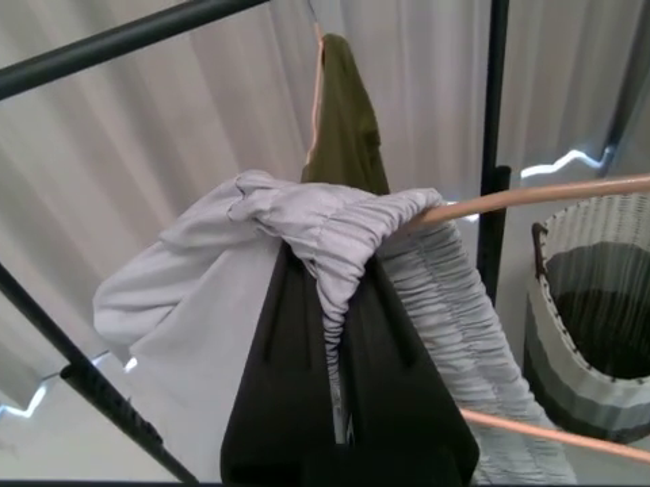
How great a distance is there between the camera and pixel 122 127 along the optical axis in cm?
109.4

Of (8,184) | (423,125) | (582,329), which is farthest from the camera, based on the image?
(423,125)

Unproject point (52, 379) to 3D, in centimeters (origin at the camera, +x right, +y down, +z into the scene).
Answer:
(-97.3, 48.8, 148.1)

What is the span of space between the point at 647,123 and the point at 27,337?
214.7 centimetres

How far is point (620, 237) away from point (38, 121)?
1.45 meters

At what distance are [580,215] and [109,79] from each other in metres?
1.17

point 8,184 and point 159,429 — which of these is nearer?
point 8,184

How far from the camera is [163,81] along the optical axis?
3.519 ft

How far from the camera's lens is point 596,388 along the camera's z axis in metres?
0.82

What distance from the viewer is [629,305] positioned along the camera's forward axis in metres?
1.22

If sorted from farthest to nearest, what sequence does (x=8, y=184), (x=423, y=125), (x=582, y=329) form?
(x=423, y=125) → (x=582, y=329) → (x=8, y=184)

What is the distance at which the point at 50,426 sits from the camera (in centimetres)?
136.9

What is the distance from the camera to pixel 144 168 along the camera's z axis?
1.18 meters

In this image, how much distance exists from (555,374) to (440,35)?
964mm

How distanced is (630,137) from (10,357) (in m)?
2.23

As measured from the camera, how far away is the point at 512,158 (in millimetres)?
1755

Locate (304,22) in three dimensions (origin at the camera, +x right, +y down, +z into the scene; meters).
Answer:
(-0.055, -0.561, 1.118)

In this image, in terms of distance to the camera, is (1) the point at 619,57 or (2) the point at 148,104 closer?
(2) the point at 148,104

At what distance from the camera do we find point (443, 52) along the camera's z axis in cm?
136.2

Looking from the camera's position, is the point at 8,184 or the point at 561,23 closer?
the point at 8,184

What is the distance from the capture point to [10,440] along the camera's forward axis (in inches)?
53.21

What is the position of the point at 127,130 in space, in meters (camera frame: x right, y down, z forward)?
(-0.512, -0.294, 1.104)

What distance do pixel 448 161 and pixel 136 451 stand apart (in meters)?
1.44
